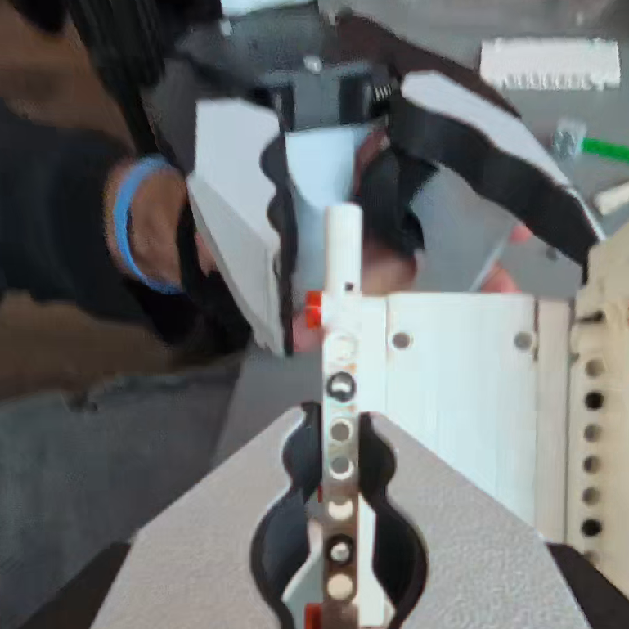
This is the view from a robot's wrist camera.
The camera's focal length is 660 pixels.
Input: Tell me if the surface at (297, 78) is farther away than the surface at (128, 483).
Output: No.
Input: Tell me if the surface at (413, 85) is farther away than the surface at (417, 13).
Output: No.
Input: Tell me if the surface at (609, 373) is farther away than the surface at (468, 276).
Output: No.
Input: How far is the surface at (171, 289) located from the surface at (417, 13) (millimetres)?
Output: 310 mm.
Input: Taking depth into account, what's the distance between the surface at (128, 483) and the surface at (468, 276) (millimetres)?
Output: 332 mm.
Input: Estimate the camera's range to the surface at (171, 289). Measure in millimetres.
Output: 377 mm.
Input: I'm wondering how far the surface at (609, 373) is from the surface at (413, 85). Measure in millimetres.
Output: 128 mm.
